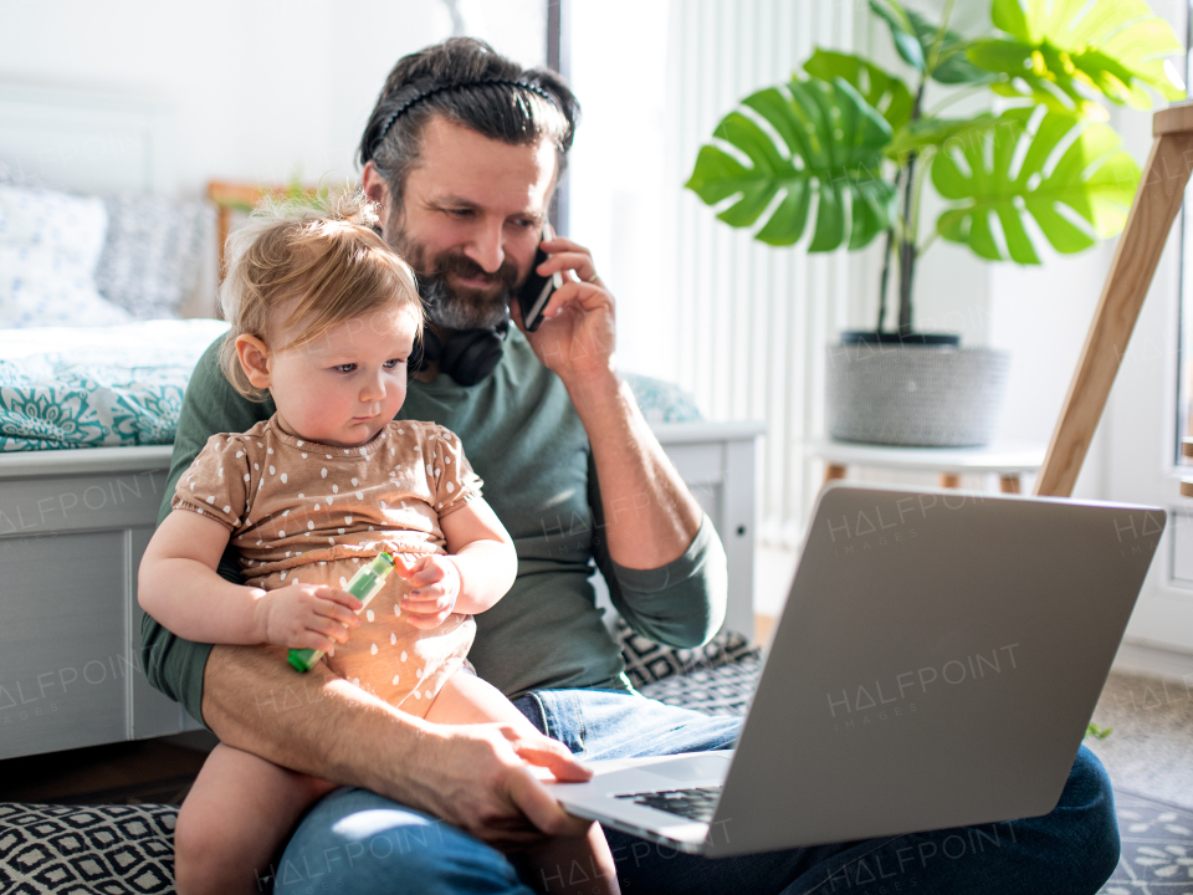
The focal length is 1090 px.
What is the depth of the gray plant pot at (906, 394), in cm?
215.6
